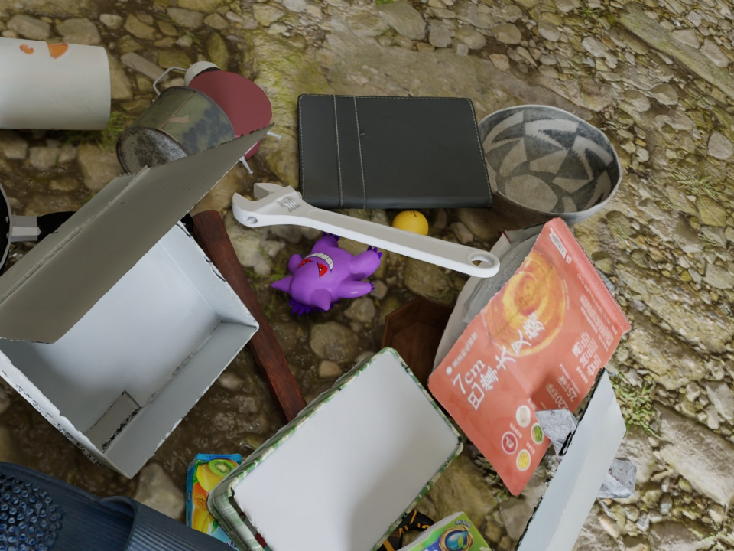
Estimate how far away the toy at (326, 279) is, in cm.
68.1
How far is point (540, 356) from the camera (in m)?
0.638
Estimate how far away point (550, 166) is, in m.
0.806
